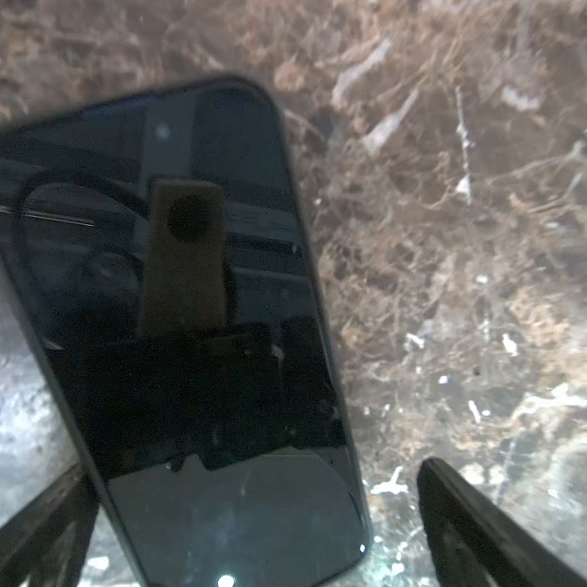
Query: What's the end-effector-frame vertical offset between the gripper's line and the phone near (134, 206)?
Result: In the gripper frame, the vertical correction needed to align with the phone is 0.067 m up.
Query: Estimate the left/right move needed to align the gripper with the phone.
Result: I need to move sideways to line up with the phone, and the move is 0.032 m left.
Query: What depth does the camera see the phone at?
Result: The z-distance from the camera to the phone is 0.086 m.
